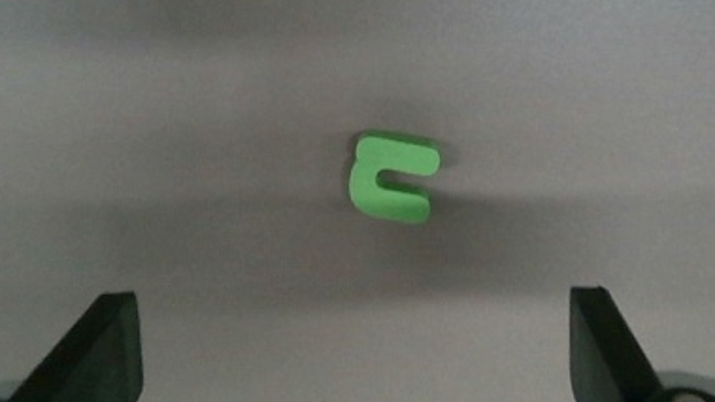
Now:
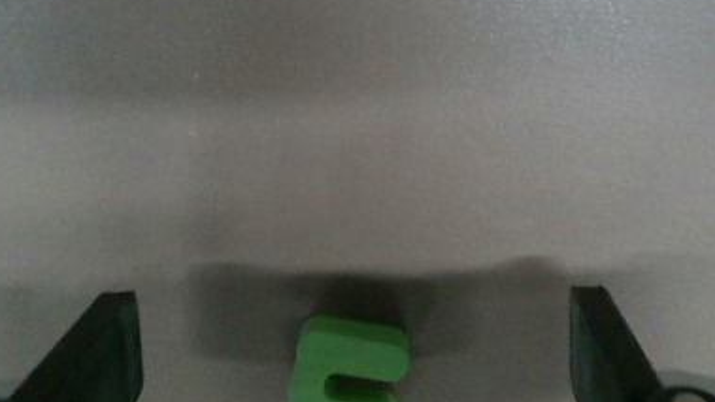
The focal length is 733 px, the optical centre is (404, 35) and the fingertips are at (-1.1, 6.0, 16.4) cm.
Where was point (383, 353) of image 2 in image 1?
[420, 154]
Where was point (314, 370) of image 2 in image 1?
[368, 166]
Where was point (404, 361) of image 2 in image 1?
[436, 160]
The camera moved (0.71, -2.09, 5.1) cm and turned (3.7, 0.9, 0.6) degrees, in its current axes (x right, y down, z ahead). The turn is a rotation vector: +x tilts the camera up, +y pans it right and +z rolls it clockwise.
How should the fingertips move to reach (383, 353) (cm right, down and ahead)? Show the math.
Same point in image 1: (420, 154)
Lens distortion: small
Without the rotation = (420, 154) rotated by (-3.7, -0.9, -0.6) degrees = (410, 203)
Shift in y = 203 − 353 = -150 px
Pixels from centre = 203 − 35 = 168 px
Depth = (focal length × move down − pixels from centre × move ahead) ÷ shift = (733 × (-2.09) − 168 × 5.1) ÷ (-150) = (-1531.97 − 856.8) ÷ (-150) = -2388.77 ÷ (-150) = 15.9 cm
Right of the camera = (x − centre x) × depth ÷ focal length = (383 − 404) × 15.9 ÷ 733 = -0.5 cm
Down from the camera = (y − centre y) × depth ÷ focal length = (353 − 35) × 15.9 ÷ 733 = 6.9 cm
From the fingertips = (right, down, depth) − fingertips = (-0.5, 6.9, 15.9) − (-1.1, 6.0, 16.4) = (0.6, 0.9, -0.5) cm
Between the fingers? yes
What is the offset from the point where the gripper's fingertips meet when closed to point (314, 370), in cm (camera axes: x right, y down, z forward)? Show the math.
Same point in image 1: (368, 166)
Lens distortion: small
Without the rotation = (368, 166) rotated by (-3.7, -0.9, -0.6) degrees = (358, 216)
Shift in y = 216 − 370 = -154 px
Pixels from centre = 216 − 35 = 181 px
Depth = (focal length × move down − pixels from centre × move ahead) ÷ shift = (733 × (-2.09) − 181 × 5.1) ÷ (-154) = (-1531.97 − 923.1) ÷ (-154) = -2455.07 ÷ (-154) = 15.9 cm
Right of the camera = (x − centre x) × depth ÷ focal length = (314 − 404) × 15.9 ÷ 733 = -2.0 cm
Down from the camera = (y − centre y) × depth ÷ focal length = (370 − 35) × 15.9 ÷ 733 = 7.3 cm
From the fingertips = (right, down, depth) − fingertips = (-2.0, 7.3, 15.9) − (-1.1, 6.0, 16.4) = (-0.9, 1.3, -0.5) cm
Between the fingers? maybe
